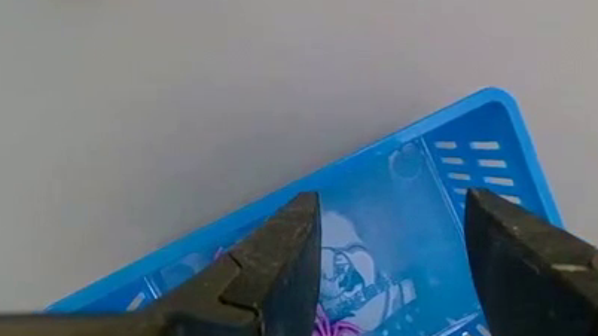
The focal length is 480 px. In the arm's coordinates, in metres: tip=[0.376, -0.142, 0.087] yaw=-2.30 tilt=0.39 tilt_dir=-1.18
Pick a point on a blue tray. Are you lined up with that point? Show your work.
Blue tray: at (391, 228)
Going straight down, the gripper lands at: (330, 181)
Gap right in the picture ≈ 0.026 m
Gap up in the picture ≈ -0.021 m
Picture right, in the arm's axes = (cos(yaw), sin(yaw)) = (cos(-2.30), sin(-2.30)) = (-0.666, -0.746)
Picture up, in the arm's axes = (-sin(yaw), cos(yaw)) = (0.746, -0.666)
Move = gap right * picture right + gap up * picture up = 0.026 * (-0.666, -0.746) + (-0.021) * (0.746, -0.666) = (-0.033, -0.005) m
Target = tip + move = (0.376, -0.142) + (-0.033, -0.005) = (0.343, -0.147) m
Distance to move = sqrt((-0.033)^2 + (-0.005)^2) = 0.033 m
Lined up (within 0.02 m)? 0.033 >= 0.02, so no
